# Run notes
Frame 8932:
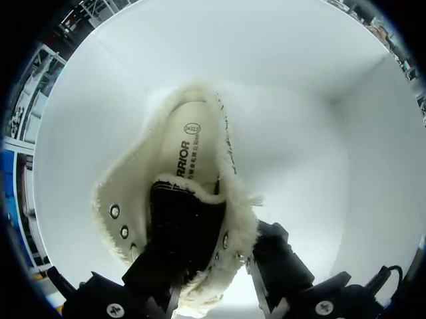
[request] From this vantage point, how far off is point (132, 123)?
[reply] Somewhere near 6.3 inches.
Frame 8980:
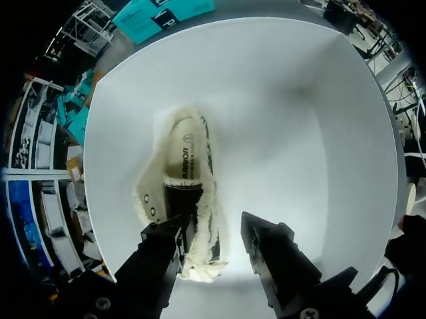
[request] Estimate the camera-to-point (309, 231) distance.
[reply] Close to 6.9 inches.
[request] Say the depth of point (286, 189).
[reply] It's 7.4 inches away.
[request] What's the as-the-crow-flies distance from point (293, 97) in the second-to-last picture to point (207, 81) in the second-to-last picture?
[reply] I'd say 4.5 inches.
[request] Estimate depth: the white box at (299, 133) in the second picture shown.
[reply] The white box at (299, 133) in the second picture shown sits about 7.4 inches away.
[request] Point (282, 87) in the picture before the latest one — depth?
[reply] Approximately 6.0 inches.
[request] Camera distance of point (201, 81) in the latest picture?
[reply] The depth is 6.8 inches.
